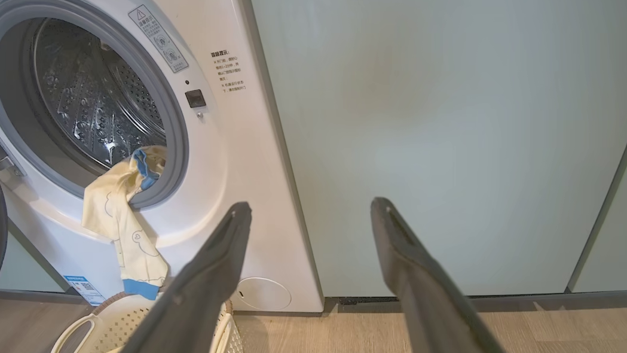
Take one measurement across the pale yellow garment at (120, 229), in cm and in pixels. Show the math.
Physical size ~ 20.8 cm
Edge pixels: (105, 173), (134, 279)
Size in the image = sqrt((134 - 105)**2 + (279 - 173)**2) = 110 px
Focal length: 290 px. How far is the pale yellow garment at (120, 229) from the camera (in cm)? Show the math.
Distance from the camera = focal length * physical size / size in the image = 290 * 20.8 / 110 = 54.8 cm
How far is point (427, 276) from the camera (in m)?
0.076
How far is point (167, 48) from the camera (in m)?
0.354
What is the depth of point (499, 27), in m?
0.285
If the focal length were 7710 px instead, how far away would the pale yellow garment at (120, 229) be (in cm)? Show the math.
Distance from the camera = focal length * physical size / size in the image = 7710 * 20.8 / 110 = 1457.9 cm
